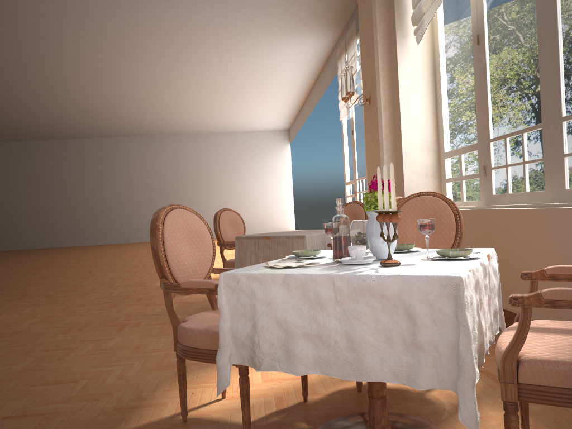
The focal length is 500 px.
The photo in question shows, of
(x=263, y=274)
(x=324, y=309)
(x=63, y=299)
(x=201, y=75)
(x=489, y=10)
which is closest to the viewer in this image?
(x=324, y=309)

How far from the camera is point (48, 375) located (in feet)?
9.38

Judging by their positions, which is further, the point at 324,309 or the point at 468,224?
the point at 468,224

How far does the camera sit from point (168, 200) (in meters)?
18.8

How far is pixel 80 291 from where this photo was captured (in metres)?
6.30

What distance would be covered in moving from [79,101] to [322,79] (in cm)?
642

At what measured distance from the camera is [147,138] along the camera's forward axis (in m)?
18.7

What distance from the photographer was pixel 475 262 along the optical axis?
1522 millimetres

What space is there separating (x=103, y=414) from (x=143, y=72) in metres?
9.53

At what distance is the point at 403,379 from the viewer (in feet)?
4.47

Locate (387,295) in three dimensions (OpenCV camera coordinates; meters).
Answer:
(0.28, 0.21, 1.36)

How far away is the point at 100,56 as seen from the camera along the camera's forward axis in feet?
30.9

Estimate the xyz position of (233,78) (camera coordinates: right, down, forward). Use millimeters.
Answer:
(-1222, -3289, 11467)

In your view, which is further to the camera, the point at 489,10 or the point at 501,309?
the point at 489,10

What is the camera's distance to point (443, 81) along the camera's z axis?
4.45 m

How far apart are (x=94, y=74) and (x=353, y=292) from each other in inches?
416

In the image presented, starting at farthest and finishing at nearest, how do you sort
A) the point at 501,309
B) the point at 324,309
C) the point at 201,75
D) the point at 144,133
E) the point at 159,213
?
the point at 144,133 → the point at 201,75 → the point at 159,213 → the point at 501,309 → the point at 324,309

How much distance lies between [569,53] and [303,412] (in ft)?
7.84

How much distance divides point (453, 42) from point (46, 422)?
3994 mm

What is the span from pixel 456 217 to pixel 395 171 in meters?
2.32

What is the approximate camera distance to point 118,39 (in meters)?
8.60

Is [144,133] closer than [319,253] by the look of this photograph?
No

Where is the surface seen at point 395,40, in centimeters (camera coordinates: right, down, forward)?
(101, -167, 460)
